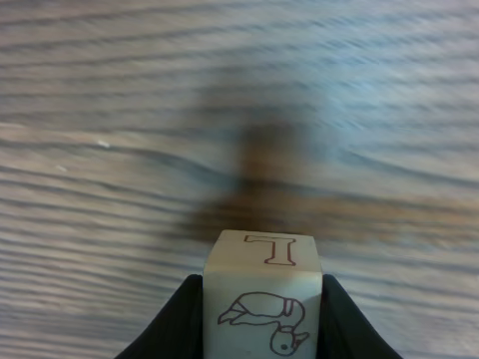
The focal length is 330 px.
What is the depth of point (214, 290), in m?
0.08
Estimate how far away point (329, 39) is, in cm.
10.8
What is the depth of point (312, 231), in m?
0.12
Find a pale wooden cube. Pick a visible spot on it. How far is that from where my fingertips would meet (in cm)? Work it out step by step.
Where the fingertips would meet: pixel (249, 295), depth ~ 9.5 cm
Pale wooden cube: pixel (263, 272), depth ~ 8.1 cm
Ahead = object depth - fingertip depth = 8.1 - 9.5 = -1.4 cm
Right of the fingertips ~ 0.4 cm
Down from the fingertips ~ -1.1 cm
Distance = sqrt(ahead**2 + right**2 + down**2) = sqrt((-1.4)**2 + 0.4**2 + (-1.1)**2) = 1.8 cm
